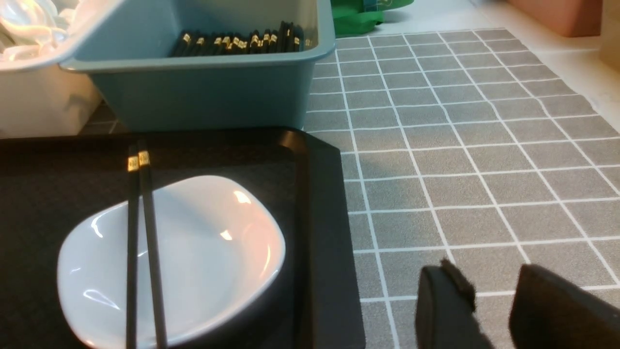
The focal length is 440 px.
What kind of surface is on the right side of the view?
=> It's a grey tiled surface with a grid of white lines.
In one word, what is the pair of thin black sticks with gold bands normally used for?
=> Eating
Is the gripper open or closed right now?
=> Open, gap between the fingers
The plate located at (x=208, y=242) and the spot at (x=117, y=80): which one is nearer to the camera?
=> The plate located at (x=208, y=242)
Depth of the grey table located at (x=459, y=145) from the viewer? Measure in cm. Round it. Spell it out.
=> Forty centimetres
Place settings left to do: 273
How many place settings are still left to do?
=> 273 place settings
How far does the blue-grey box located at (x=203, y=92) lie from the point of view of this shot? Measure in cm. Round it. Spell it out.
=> Thirty-seven centimetres
